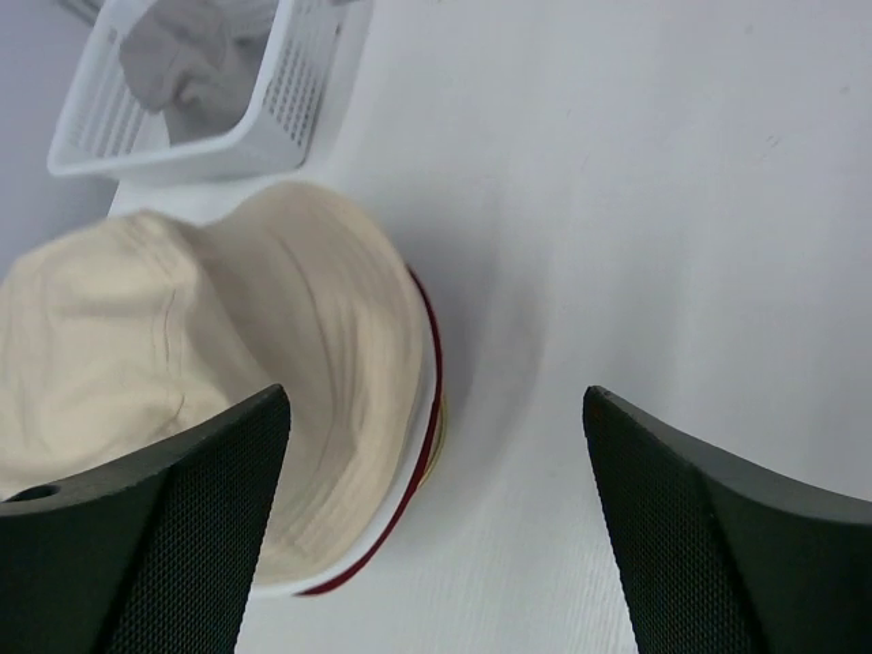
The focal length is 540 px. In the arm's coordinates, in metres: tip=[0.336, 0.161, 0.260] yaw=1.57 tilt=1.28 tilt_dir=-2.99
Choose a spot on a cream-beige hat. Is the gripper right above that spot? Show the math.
Cream-beige hat: pixel (146, 320)
Going straight down, the gripper lands at: (607, 467)
Gap right in the picture ~ -0.119 m
Gap up in the picture ~ 0.038 m
Picture right, in the arm's axes = (cos(yaw), sin(yaw)) = (cos(1.57), sin(1.57)) = (0.001, 1.000)
Picture up, in the arm's axes = (-sin(yaw), cos(yaw)) = (-1.000, 0.001)
Move = gap right * picture right + gap up * picture up = -0.119 * (0.001, 1.000) + 0.038 * (-1.000, 0.001) = (-0.038, -0.119) m
Goal = tip + move = (0.336, 0.161) + (-0.038, -0.119) = (0.298, 0.042) m
Distance to move = sqrt((-0.038)**2 + (-0.119)**2) = 0.125 m
Lined up (within 0.02 m)? 0.125 >= 0.02, so no
